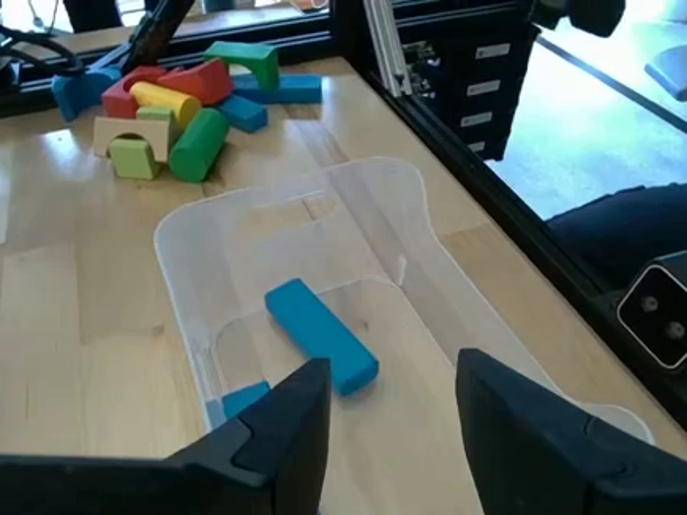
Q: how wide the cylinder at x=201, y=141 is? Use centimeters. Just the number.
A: 3.0
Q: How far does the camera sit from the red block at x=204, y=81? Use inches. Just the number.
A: 17.1
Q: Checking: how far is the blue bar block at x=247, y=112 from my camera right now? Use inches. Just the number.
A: 17.4
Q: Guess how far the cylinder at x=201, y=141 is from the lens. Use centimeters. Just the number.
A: 39.4
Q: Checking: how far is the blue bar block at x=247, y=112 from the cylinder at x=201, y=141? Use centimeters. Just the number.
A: 6.7
